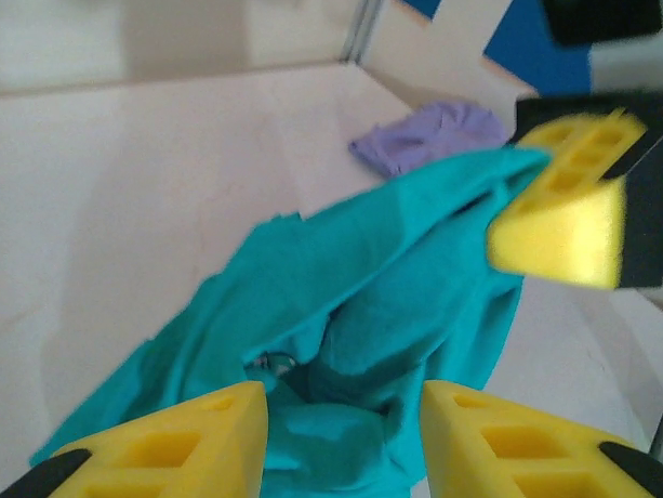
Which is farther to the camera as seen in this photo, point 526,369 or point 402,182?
point 526,369

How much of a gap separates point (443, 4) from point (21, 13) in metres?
0.59

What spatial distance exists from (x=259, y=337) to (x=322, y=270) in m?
0.03

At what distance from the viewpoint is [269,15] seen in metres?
0.65

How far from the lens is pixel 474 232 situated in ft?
0.42

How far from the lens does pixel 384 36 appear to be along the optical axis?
0.79 metres

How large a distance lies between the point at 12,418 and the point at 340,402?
246 millimetres

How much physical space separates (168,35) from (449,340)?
1.915ft

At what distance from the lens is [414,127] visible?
0.61 m

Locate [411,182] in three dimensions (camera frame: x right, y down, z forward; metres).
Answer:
(0.023, -0.019, 0.122)

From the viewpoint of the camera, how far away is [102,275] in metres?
0.36

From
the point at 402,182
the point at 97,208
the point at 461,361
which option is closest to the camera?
the point at 402,182

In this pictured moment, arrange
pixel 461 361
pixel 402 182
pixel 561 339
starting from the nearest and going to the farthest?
pixel 402 182 → pixel 461 361 → pixel 561 339

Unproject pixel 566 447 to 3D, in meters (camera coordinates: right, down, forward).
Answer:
(0.035, 0.030, 0.063)

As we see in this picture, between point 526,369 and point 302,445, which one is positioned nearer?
point 302,445

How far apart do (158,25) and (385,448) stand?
1.922ft

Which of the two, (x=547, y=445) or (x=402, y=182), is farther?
(x=402, y=182)

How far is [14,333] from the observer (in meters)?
0.31

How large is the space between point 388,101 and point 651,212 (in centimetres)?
67.4

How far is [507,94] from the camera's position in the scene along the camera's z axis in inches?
26.73

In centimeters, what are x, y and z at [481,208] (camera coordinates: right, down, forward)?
(4.6, -1.2, 12.8)

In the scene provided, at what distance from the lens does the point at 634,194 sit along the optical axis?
0.12 metres

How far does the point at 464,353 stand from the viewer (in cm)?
15.1
